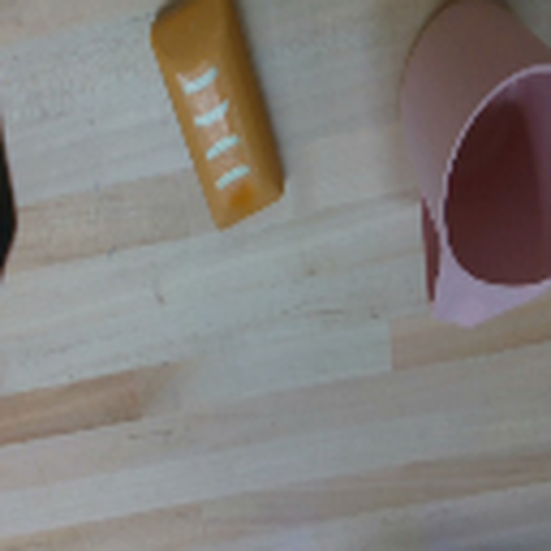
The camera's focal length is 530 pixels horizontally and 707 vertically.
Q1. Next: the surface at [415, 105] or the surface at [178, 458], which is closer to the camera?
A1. surface at [415, 105]

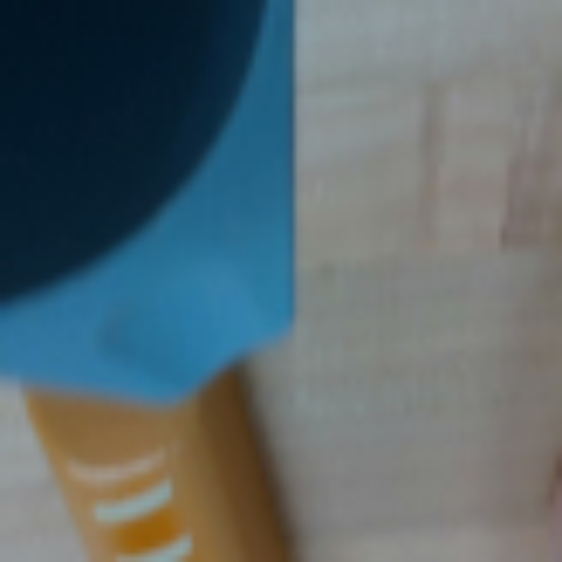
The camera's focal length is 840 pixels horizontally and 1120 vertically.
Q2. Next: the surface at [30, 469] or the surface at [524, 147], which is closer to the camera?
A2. surface at [524, 147]

